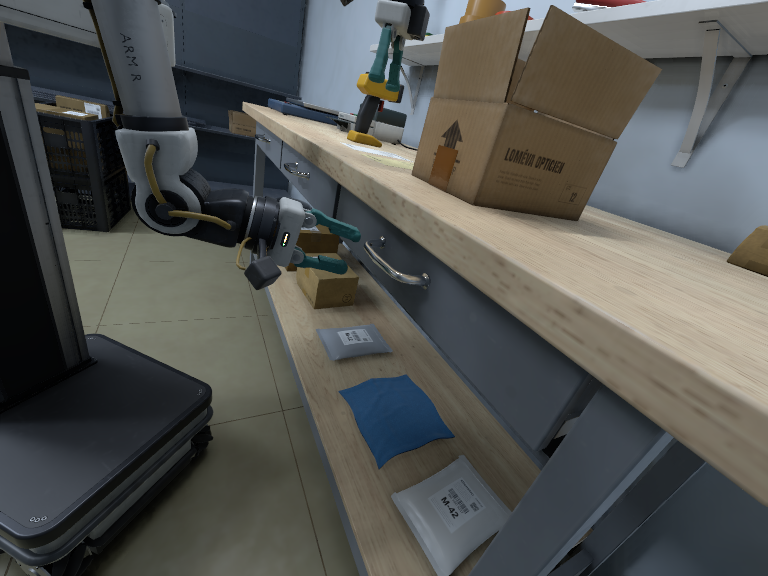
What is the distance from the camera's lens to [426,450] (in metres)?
0.854

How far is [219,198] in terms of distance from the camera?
1.127 feet

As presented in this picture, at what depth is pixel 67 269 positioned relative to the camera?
0.728 meters

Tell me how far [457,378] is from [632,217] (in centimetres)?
69.4

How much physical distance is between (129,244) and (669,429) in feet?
7.994

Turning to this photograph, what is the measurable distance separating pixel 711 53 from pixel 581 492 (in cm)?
70.8

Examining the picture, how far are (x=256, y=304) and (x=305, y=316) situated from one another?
1.822 feet

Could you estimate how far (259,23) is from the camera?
8.557 feet

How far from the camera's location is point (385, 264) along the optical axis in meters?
0.430

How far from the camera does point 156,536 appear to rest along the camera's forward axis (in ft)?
2.520

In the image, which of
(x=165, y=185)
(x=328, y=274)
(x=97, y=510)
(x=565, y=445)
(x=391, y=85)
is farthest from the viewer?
(x=328, y=274)

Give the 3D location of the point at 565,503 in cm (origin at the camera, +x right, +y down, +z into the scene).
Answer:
(14.9, 17.7, 26.8)

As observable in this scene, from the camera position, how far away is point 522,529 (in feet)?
1.002

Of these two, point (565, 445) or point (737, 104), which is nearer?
point (565, 445)

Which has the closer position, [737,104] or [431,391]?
[737,104]

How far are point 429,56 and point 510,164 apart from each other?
104.4cm

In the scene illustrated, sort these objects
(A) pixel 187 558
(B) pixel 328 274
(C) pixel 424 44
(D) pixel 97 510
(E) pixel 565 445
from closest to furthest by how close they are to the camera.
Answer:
(E) pixel 565 445 < (D) pixel 97 510 < (A) pixel 187 558 < (C) pixel 424 44 < (B) pixel 328 274

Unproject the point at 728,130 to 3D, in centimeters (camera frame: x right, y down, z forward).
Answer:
(62.4, -28.5, 59.3)

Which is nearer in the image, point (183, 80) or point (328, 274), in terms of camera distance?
point (328, 274)

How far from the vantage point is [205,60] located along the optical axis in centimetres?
257.6

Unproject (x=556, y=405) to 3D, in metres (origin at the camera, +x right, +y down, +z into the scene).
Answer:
(0.143, 0.097, 0.271)

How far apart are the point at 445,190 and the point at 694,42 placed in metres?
0.559

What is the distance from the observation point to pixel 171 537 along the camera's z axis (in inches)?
30.42
